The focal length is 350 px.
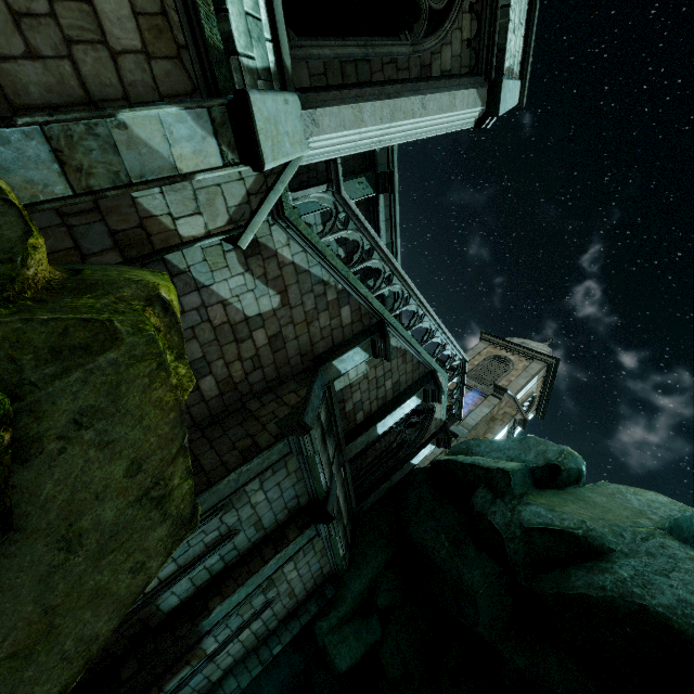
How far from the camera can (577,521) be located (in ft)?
26.2

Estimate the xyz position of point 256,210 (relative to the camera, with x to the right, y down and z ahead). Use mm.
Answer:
(-1443, -2169, 5531)

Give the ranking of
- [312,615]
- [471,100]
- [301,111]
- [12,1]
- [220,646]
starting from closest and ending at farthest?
[12,1]
[301,111]
[471,100]
[220,646]
[312,615]

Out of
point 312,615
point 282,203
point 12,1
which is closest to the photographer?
point 12,1

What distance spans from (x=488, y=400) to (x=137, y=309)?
2086cm

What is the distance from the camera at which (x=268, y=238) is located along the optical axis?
6629mm

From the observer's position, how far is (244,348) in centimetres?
716

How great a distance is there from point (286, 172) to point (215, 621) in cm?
891

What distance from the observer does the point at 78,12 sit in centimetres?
314

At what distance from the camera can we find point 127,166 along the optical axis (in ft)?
11.5

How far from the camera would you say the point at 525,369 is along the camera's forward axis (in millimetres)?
23734

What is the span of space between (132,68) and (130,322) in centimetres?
291

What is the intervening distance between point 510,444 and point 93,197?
11.9m

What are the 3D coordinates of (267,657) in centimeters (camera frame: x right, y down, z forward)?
(-223, 868, 970)

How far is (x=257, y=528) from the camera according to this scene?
7.92 metres

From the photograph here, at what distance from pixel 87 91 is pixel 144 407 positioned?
3216 mm

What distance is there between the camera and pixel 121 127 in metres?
3.37

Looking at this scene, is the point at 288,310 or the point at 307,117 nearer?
the point at 307,117

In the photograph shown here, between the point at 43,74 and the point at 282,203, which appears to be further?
the point at 282,203

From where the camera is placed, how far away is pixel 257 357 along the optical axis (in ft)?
24.4

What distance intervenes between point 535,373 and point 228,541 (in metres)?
22.0

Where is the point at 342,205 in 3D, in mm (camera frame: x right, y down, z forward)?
(-103, -2979, 7305)

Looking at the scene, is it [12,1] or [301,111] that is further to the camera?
[301,111]
